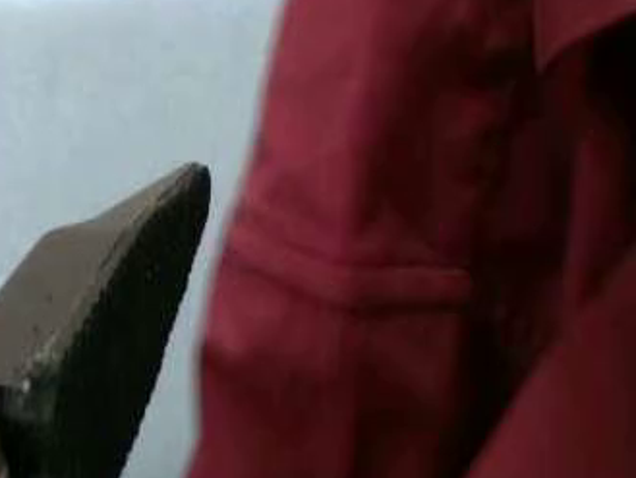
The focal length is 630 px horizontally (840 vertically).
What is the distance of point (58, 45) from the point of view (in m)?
0.547

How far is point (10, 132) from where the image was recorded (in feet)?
1.792

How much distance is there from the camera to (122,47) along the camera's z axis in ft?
1.833

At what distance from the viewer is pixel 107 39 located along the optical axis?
55.6cm

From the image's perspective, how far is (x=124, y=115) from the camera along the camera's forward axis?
1.858 ft

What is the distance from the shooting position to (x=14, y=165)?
0.550 meters

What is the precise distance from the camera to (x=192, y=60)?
57.4cm
